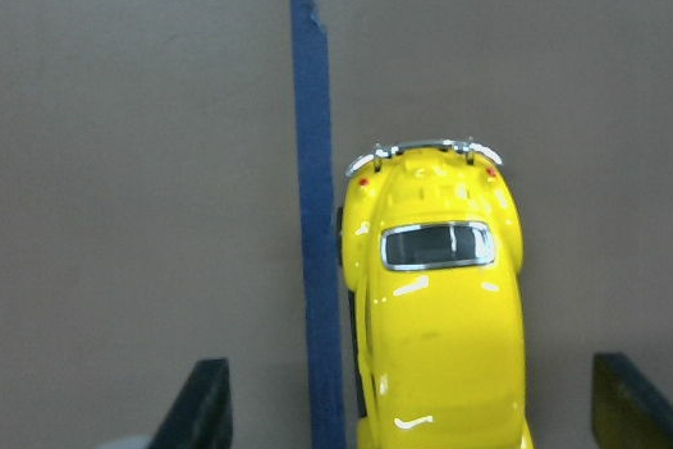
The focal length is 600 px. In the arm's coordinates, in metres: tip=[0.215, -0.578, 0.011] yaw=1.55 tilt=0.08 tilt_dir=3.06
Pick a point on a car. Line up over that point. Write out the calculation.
Car: pixel (430, 234)
Where the gripper would land: (407, 369)
Gap right in the picture: about 0.004 m
Gap up in the picture: about 0.039 m
Picture right, in the arm's axes = (cos(yaw), sin(yaw)) = (cos(1.55), sin(1.55)) = (0.021, 1.000)
Picture up, in the arm's axes = (-sin(yaw), cos(yaw)) = (-1.000, 0.021)
Move = gap right * picture right + gap up * picture up = 0.004 * (0.021, 1.000) + 0.039 * (-1.000, 0.021) = (-0.039, 0.005) m
New position = tip + move = (0.215, -0.578) + (-0.039, 0.005) = (0.176, -0.573) m
Length of the move = sqrt((-0.039)^2 + 0.005^2) = 0.039 m
Already lined up (within 0.02 m)? 0.039 >= 0.02, so no
